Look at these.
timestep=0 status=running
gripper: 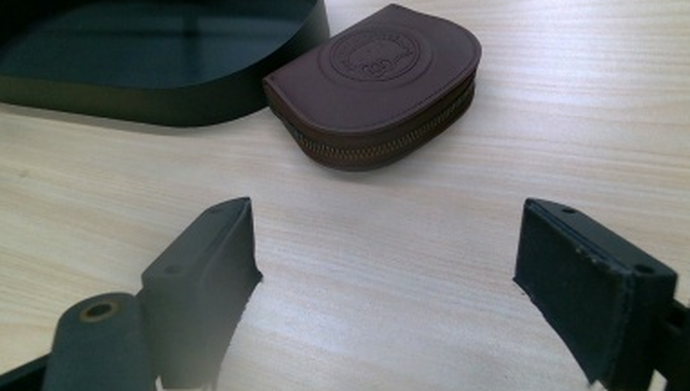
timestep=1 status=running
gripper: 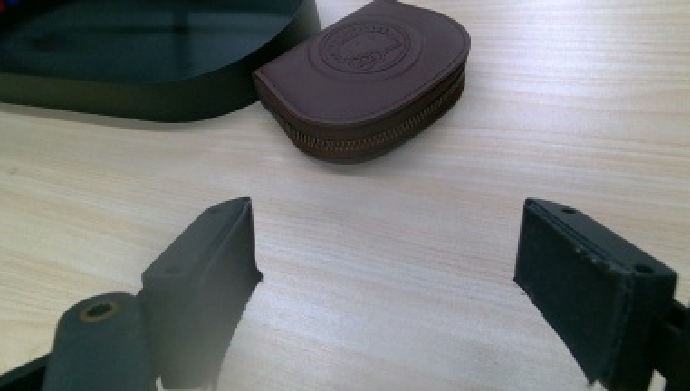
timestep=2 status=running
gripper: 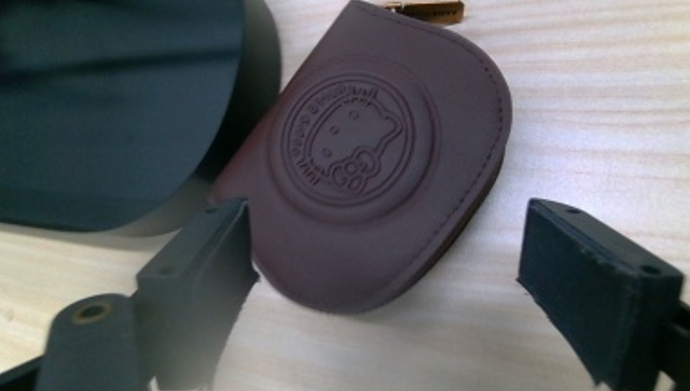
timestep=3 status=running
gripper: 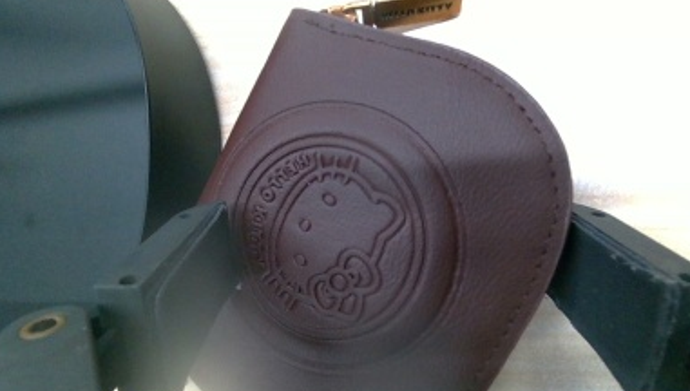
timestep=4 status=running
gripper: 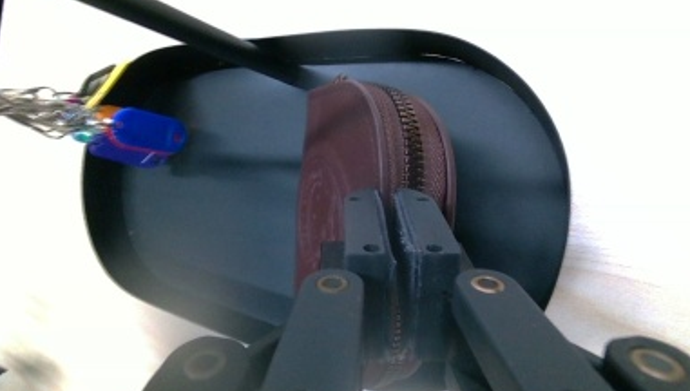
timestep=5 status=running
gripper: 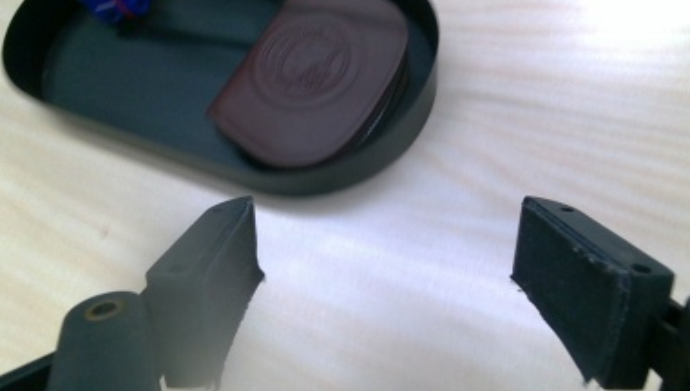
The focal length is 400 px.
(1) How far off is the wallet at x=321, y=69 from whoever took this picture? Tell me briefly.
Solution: Around 20.7 cm.
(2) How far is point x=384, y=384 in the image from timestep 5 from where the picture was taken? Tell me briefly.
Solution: About 16.6 cm.
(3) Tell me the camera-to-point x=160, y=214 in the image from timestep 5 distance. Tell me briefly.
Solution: I'd estimate 22.1 cm.
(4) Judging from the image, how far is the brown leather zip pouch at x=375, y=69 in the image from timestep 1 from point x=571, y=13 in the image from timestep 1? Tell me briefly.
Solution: Roughly 14.2 cm.
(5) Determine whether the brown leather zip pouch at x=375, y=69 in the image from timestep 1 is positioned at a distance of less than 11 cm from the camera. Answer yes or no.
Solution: No
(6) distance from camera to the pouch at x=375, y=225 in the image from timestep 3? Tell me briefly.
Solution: Close to 8.8 cm.
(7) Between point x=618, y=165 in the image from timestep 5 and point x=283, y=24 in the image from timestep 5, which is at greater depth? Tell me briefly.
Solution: Point x=283, y=24 in the image from timestep 5 is deeper.
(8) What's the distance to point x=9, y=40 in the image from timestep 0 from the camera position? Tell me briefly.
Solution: 34.4 cm.
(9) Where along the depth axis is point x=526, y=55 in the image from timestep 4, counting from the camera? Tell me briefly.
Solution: Point x=526, y=55 in the image from timestep 4 sits about 16.5 cm away.
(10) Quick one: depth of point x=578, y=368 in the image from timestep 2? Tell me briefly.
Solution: It's about 12.6 cm away.
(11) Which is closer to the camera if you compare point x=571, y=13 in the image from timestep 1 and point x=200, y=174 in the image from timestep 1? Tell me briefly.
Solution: Closer: point x=200, y=174 in the image from timestep 1
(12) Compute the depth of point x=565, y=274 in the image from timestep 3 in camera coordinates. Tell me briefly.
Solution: Its depth is about 7.9 cm.
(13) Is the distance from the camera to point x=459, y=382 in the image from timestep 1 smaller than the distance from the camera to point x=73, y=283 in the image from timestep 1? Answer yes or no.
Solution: Yes
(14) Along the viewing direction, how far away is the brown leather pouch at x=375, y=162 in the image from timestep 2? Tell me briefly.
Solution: The brown leather pouch at x=375, y=162 in the image from timestep 2 sits about 13.2 cm away.
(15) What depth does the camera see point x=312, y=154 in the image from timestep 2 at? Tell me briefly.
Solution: 14.0 cm.
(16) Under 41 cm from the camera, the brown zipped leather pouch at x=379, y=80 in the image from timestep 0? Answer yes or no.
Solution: Yes
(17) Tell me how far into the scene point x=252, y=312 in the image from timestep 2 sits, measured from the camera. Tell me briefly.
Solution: Maybe 16.8 cm.
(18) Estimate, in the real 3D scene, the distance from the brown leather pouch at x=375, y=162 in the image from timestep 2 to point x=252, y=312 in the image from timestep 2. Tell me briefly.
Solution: It comes to 8.6 cm.
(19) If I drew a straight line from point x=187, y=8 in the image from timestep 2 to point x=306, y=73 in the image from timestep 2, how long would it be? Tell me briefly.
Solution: Roughly 10.3 cm in a straight line.
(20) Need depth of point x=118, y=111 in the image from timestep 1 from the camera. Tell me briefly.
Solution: 24.2 cm, roughly.
